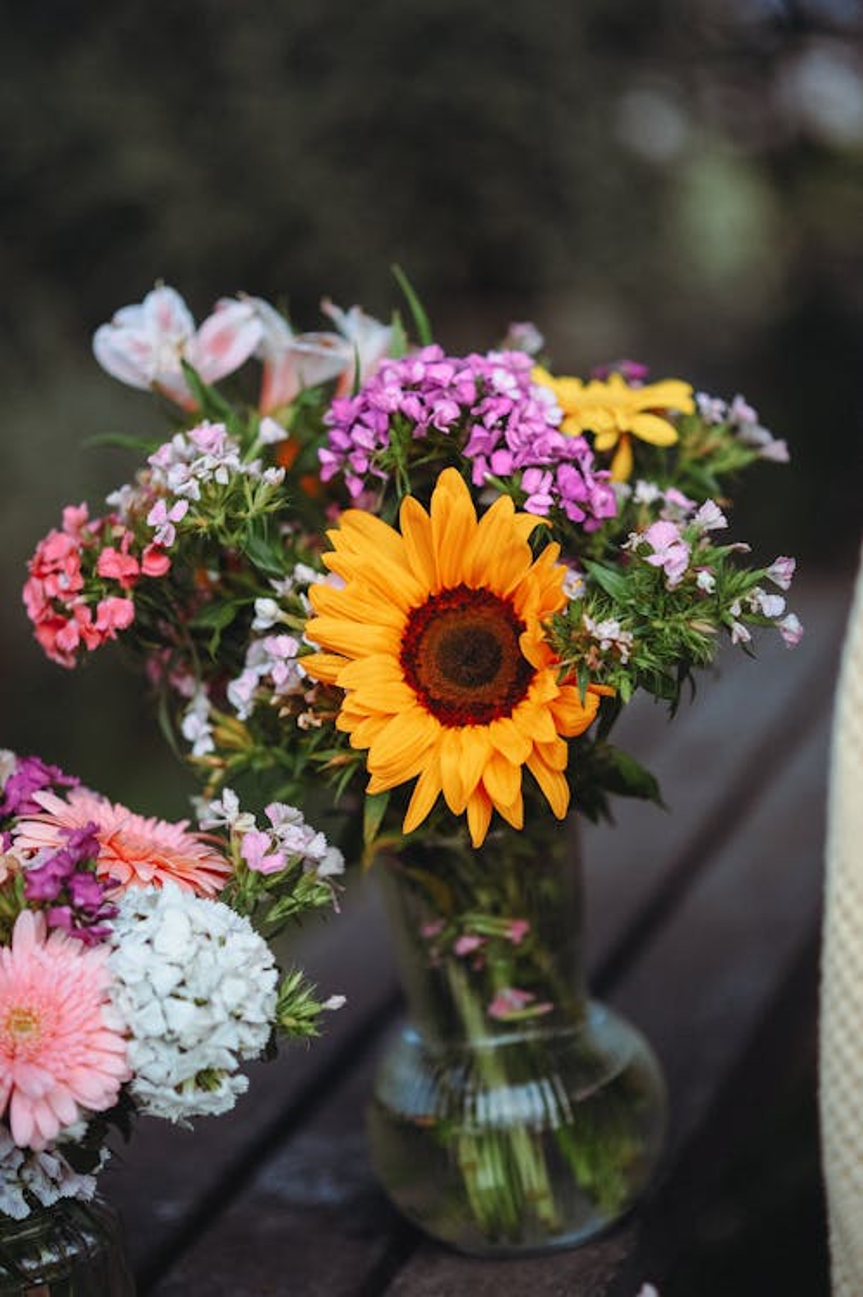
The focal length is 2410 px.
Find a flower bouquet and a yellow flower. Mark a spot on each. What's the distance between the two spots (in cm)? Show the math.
Flower bouquet: at (433, 682), depth ≈ 82.6 cm
Yellow flower: at (448, 656), depth ≈ 82.6 cm
Gap in the image plane ≈ 1.0 cm
Depth gap = 82.6 - 82.6 = 0.0 cm
Straight-line distance = sqrt(gap in the image plane^2 + depth gap^2) = sqrt(1.0^2 + 0.0^2) = 1.0 cm
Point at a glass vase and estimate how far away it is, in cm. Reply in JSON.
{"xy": [507, 1054], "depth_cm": 93.1}
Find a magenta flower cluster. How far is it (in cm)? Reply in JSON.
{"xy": [479, 426], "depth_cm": 83.7}
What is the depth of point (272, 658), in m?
0.850
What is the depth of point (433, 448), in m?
0.856
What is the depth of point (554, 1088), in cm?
93.2
